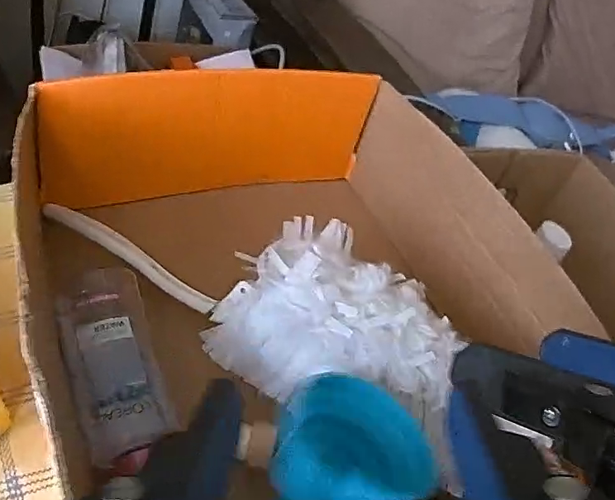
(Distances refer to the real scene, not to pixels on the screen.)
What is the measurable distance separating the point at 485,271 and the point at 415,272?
0.060m

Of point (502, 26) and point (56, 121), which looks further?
point (502, 26)

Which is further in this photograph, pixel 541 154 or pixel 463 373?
pixel 541 154

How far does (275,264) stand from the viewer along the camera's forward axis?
0.833ft

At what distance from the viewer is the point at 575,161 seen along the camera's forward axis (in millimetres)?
493

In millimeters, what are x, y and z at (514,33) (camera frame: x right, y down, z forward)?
(453, -487, 999)

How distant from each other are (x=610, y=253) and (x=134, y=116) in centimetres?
46.5

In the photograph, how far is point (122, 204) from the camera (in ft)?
1.058

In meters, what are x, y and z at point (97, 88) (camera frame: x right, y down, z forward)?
(-0.117, -0.090, 0.256)

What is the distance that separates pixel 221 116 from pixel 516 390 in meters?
0.248

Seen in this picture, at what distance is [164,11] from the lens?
1.005 metres

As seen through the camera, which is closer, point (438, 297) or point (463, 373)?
point (463, 373)

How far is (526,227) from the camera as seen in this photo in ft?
0.933

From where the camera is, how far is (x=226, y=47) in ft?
2.607

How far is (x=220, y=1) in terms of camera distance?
0.877 meters

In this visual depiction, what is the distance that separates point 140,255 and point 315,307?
0.360 feet

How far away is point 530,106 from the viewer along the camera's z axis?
904 millimetres
